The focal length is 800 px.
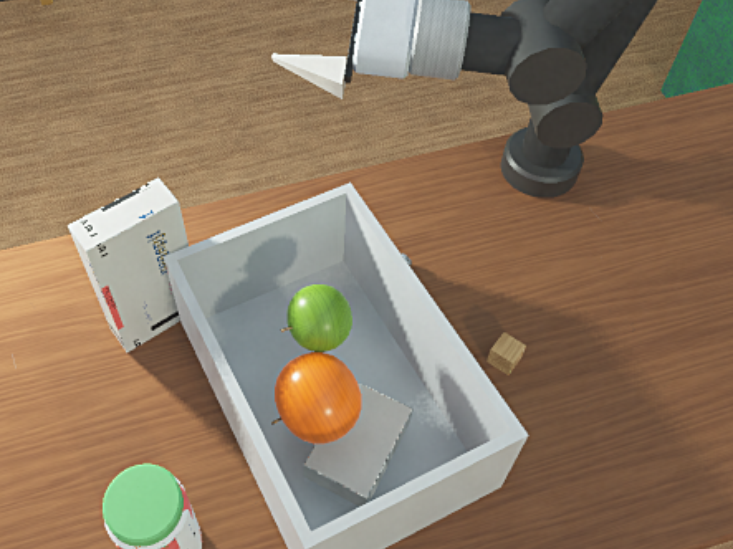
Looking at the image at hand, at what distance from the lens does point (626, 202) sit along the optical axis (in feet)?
3.149

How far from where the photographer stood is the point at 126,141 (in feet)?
6.745

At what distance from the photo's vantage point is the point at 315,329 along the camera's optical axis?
2.285 ft

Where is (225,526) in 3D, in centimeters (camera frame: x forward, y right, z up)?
(72.2, -12.7, -22.8)

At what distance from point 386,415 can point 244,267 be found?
0.670ft

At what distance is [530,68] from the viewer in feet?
2.386

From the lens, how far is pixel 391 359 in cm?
82.3

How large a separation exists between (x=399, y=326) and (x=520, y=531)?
0.713ft

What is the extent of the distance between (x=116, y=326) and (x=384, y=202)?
0.346 metres

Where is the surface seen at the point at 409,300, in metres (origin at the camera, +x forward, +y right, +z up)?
(0.752, 0.039, -0.024)

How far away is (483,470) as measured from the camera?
677mm

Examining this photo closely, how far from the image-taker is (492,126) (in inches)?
84.30

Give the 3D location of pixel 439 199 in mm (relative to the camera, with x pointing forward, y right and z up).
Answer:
(950, 85, 89)

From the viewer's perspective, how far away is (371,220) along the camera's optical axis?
77.5 cm

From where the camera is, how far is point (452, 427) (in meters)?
0.783
